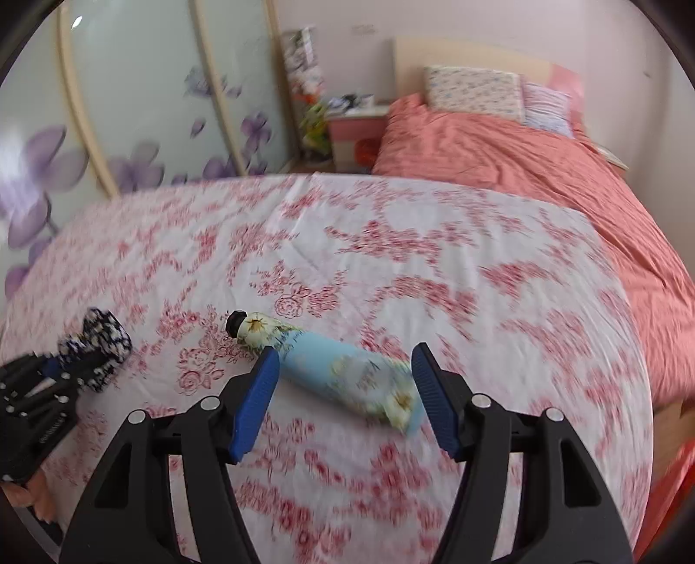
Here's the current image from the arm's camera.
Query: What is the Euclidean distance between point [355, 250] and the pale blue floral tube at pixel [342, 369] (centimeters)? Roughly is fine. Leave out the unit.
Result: 11
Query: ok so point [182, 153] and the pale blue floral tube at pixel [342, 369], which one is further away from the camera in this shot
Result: point [182, 153]
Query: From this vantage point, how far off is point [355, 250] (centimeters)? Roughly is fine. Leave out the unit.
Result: 20
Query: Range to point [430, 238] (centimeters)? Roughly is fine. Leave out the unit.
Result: 20
